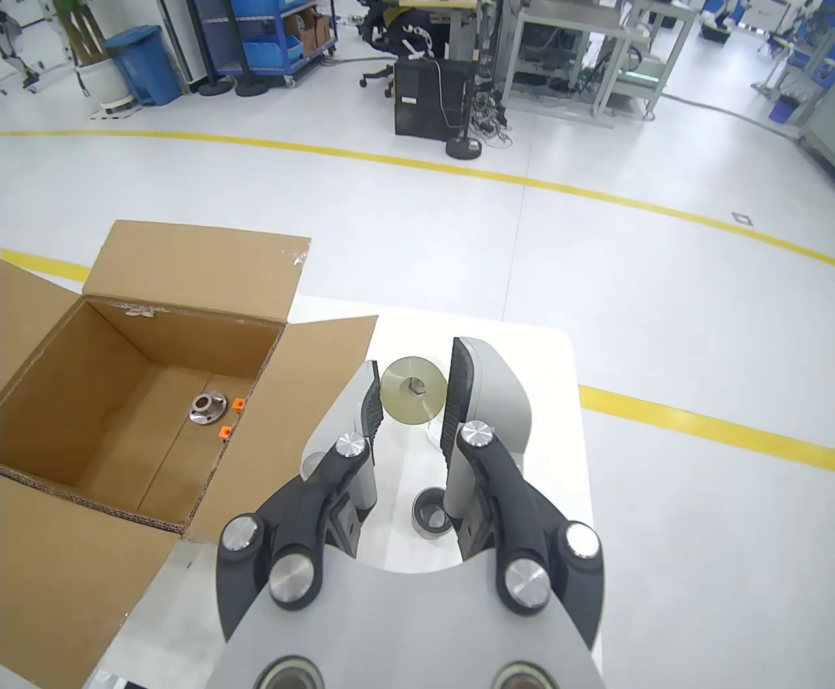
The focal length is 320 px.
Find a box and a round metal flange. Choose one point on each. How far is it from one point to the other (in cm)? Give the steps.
Box: at (108, 474), depth ≈ 42.8 cm
Round metal flange: at (207, 408), depth ≈ 46.5 cm
Offset across the image ≈ 14.9 cm
Depth offset = 46.5 - 42.8 = 3.7 cm
Distance = √(offset across the image² + depth offset²) = √(14.9² + 3.7²) = 15.4 cm
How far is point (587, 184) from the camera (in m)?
2.000
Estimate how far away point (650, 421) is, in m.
1.121
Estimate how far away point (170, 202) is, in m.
1.769
